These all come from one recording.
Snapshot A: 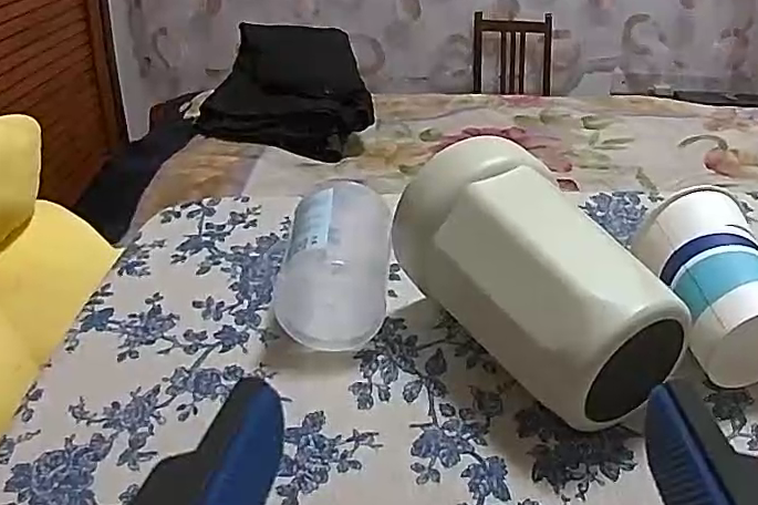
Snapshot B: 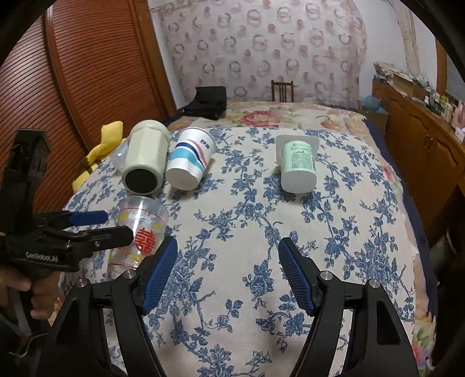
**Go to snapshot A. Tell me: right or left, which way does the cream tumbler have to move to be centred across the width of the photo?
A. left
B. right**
A

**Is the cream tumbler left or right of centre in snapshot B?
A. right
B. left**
B

